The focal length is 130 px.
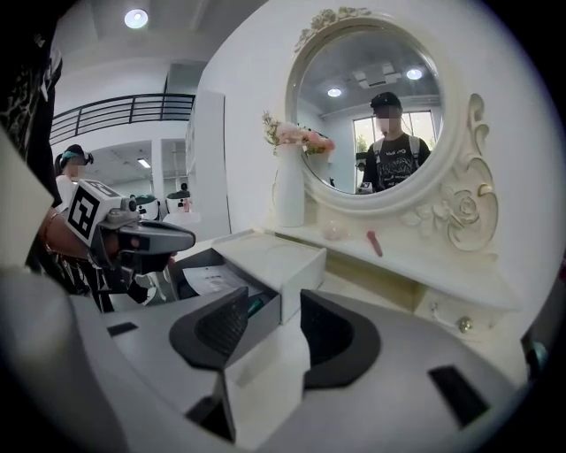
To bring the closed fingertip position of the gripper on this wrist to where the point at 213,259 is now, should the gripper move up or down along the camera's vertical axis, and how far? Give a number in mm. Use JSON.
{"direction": "down", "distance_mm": 33}

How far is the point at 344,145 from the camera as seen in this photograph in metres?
3.235

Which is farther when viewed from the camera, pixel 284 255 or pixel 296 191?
pixel 296 191

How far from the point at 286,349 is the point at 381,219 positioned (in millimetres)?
314

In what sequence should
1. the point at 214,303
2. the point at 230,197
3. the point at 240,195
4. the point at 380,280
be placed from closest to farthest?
the point at 214,303 → the point at 380,280 → the point at 240,195 → the point at 230,197

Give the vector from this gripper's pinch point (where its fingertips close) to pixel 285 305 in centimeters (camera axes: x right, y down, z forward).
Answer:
(1.8, 6.1, 6.9)

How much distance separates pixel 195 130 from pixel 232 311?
1261mm

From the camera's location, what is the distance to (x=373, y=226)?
279 millimetres

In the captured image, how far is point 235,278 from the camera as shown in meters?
0.283

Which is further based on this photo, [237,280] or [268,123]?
[268,123]

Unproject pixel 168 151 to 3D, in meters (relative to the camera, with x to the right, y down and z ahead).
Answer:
(-2.576, -1.757, 2.372)

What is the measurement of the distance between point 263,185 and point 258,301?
521mm

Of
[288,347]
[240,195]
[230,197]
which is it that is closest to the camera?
[288,347]

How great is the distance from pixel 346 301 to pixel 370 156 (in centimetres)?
97.3

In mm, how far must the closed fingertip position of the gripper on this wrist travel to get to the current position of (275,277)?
89

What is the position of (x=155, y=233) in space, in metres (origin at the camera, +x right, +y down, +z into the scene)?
(-0.160, 0.009, 0.138)

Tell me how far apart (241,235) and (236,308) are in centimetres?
30.7

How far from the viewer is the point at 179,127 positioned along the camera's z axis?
7.085ft

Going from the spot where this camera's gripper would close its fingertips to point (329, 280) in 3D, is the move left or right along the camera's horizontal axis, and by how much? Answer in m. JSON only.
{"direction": "right", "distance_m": 0.125}

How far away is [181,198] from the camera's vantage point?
1997 millimetres

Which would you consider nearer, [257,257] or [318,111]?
[257,257]

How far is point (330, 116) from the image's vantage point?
3.241m

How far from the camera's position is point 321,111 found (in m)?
3.244

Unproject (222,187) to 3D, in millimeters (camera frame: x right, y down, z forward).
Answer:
(-473, -334, 1067)

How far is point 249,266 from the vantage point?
225 millimetres

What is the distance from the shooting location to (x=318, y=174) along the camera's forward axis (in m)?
0.423

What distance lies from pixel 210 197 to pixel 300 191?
92.0cm
